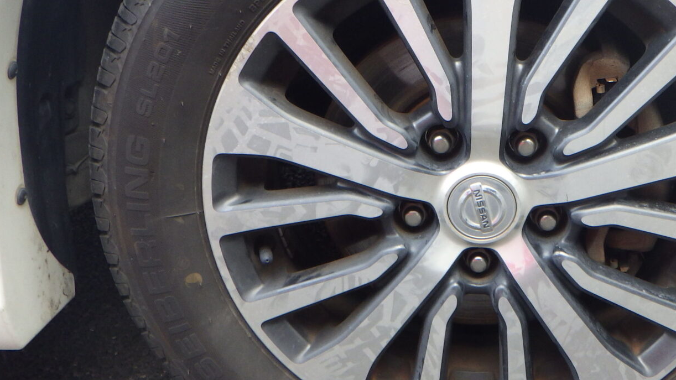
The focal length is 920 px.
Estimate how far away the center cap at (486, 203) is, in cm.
72.5
